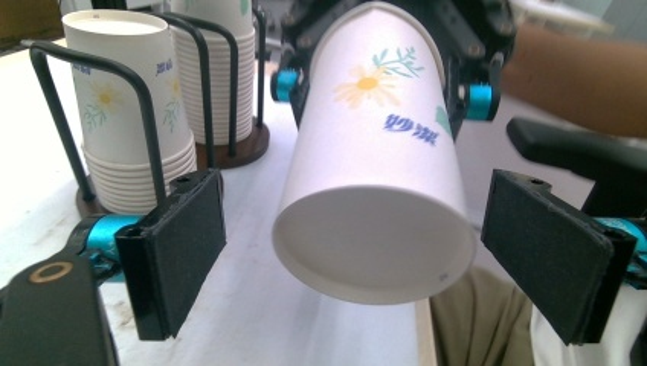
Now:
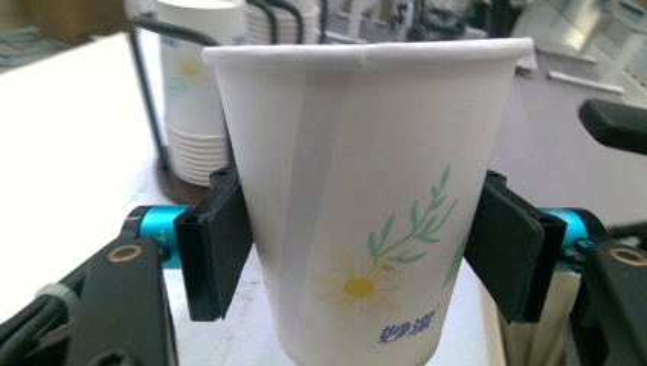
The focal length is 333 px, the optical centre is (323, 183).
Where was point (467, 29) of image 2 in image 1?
hidden
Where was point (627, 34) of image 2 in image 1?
hidden
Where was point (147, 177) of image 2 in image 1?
[66, 209]
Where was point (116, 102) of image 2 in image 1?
[37, 123]
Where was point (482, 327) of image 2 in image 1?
[418, 349]
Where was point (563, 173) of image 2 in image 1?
hidden
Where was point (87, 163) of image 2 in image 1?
out of view
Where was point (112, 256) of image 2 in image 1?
on the gripper
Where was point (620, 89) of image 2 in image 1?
hidden
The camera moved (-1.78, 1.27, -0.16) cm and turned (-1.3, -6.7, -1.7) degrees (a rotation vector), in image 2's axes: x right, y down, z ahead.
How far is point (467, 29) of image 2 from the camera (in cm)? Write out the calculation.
In image 1: hidden, so can't triangulate
Depth ≈ 250.7 cm
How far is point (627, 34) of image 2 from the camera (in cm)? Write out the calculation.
In image 1: hidden, so can't triangulate
Depth ≈ 255.8 cm
